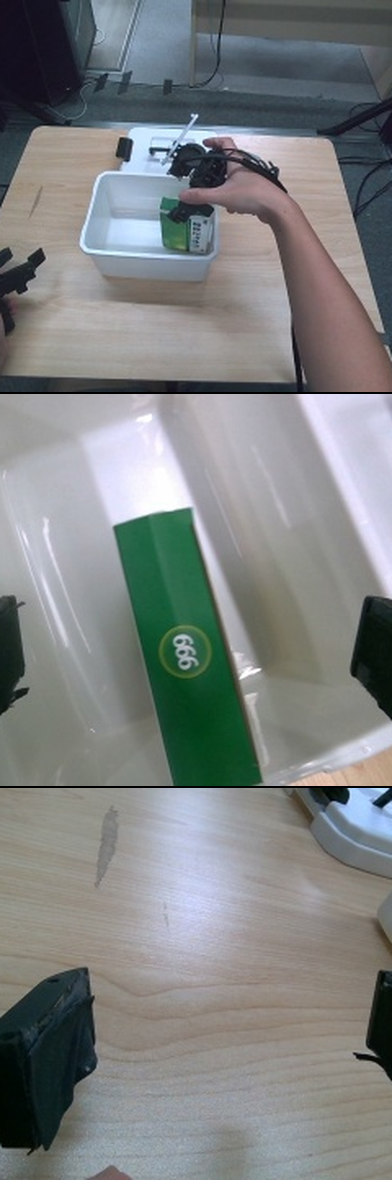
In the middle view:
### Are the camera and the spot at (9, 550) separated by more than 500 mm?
Nope

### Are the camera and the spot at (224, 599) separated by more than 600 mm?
Nope

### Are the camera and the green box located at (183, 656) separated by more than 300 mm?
Nope

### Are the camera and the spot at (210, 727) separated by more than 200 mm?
Nope

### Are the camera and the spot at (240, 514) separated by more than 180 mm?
Yep

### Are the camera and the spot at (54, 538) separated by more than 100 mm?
Yep

